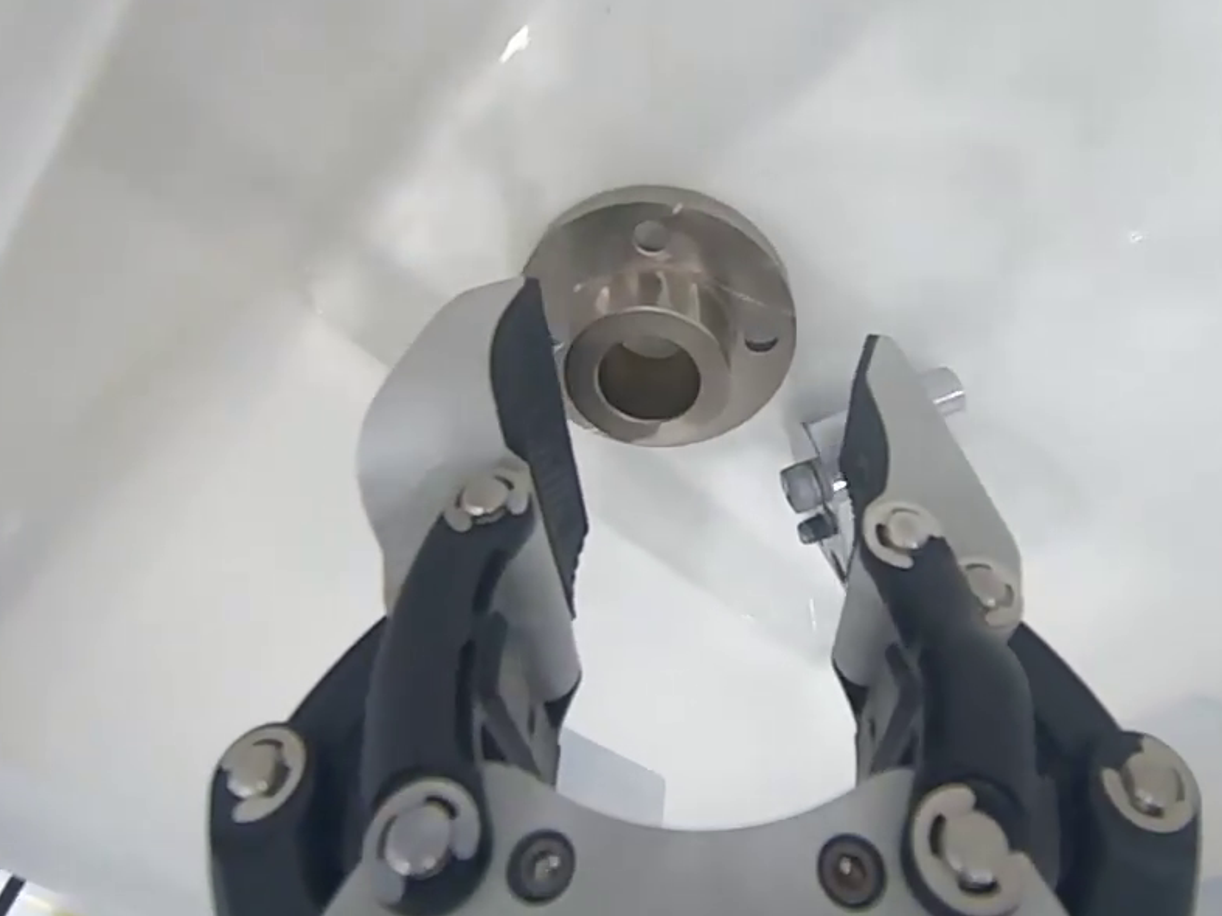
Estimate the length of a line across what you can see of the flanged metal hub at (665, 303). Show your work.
Physical size ≈ 4.9 cm
Edges: (625, 188), (711, 436)
Size in pixels = sqrt((711 - 625)^2 + (436 - 188)^2) = 262 px
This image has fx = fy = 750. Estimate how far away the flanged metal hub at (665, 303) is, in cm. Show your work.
Distance = focal length * physical size / size in pixels = 750 * 4.9 / 262 = 14.0 cm
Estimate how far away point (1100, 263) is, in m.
0.141
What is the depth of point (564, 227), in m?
0.136
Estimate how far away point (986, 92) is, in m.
0.125
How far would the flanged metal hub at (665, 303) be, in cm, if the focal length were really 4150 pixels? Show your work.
Distance = focal length * physical size / size in pixels = 4150 * 4.9 / 262 = 77.6 cm
